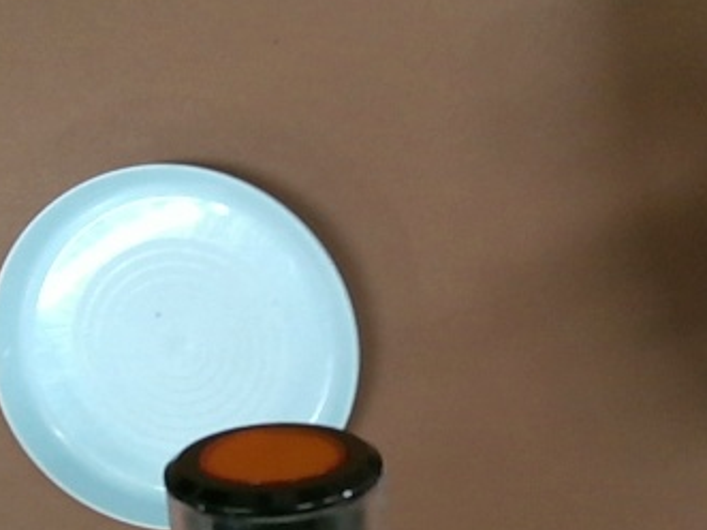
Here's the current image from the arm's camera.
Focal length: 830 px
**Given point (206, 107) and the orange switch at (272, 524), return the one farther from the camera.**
point (206, 107)

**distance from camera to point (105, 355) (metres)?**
It's 0.419 m away.

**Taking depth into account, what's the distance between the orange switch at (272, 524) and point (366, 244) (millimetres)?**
Just about 302 mm.

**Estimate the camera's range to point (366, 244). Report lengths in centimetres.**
41.3 cm, roughly.

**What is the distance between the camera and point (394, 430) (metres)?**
0.424 m or so.

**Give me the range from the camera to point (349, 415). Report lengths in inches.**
Looks like 16.0 in.

